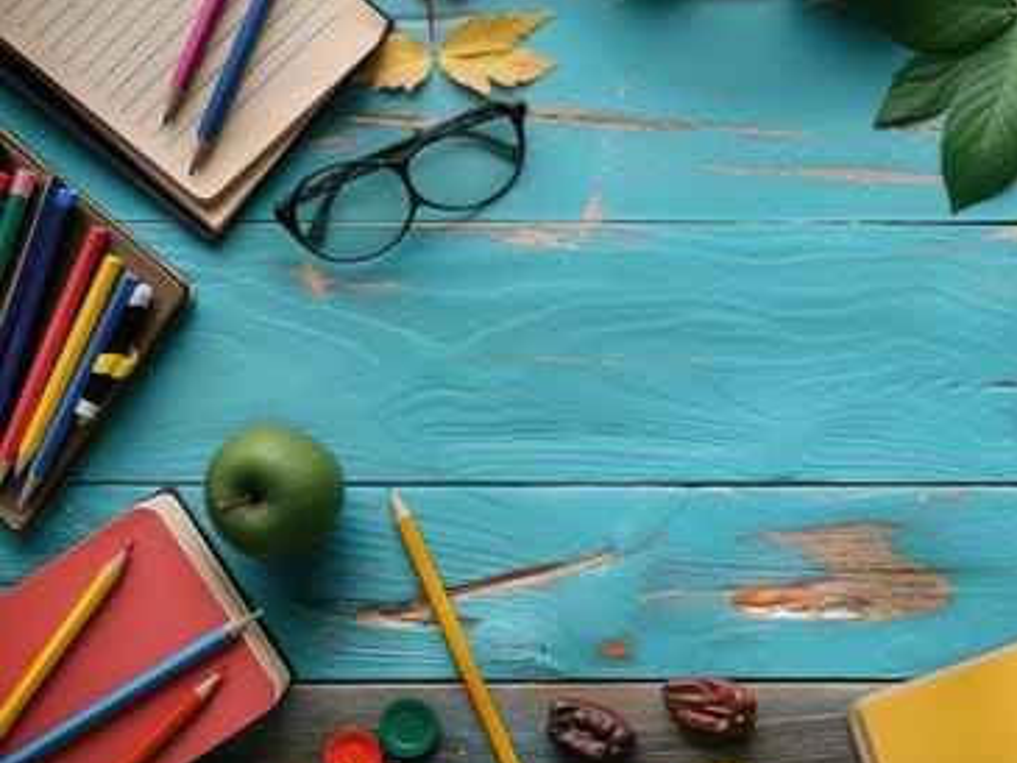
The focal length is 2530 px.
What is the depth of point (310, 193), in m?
1.27
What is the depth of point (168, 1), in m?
1.26
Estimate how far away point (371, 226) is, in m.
1.28
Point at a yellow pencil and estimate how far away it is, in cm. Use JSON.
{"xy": [466, 661], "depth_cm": 124.8}
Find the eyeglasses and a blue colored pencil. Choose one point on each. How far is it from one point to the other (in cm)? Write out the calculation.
Eyeglasses: at (408, 182), depth ≈ 126.1 cm
Blue colored pencil: at (76, 388), depth ≈ 124.2 cm
Offset in the image plane ≈ 19.0 cm
Depth offset = 126.1 - 124.2 = 1.9 cm
Total distance = √(offset in the image plane² + depth offset²) = √(19.0² + 1.9²) = 19.1 cm
